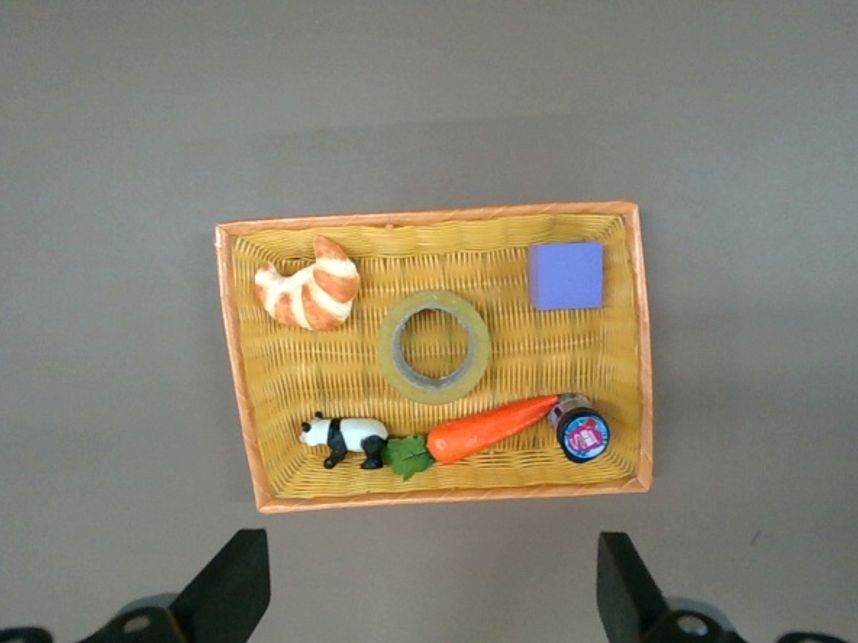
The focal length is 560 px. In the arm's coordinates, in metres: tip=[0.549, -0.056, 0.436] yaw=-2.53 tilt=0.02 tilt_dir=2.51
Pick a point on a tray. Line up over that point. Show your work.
Tray: at (238, 349)
Going straight down, the gripper lands at: (455, 371)
Gap right in the picture ≈ -0.207 m
Gap up in the picture ≈ 0.029 m
Picture right, in the arm's axes = (cos(yaw), sin(yaw)) = (cos(-2.53), sin(-2.53)) = (-0.819, -0.574)
Picture up, in the arm's axes = (-sin(yaw), cos(yaw)) = (0.574, -0.819)
Move = gap right * picture right + gap up * picture up = -0.207 * (-0.819, -0.574) + 0.029 * (0.574, -0.819) = (0.186, 0.095) m
Target = tip + move = (0.549, -0.056) + (0.186, 0.095) = (0.735, 0.039) m
Distance to move = sqrt(0.186^2 + 0.095^2) = 0.209 m
Lined up already (within 0.02 m)? 0.209 >= 0.02, so no
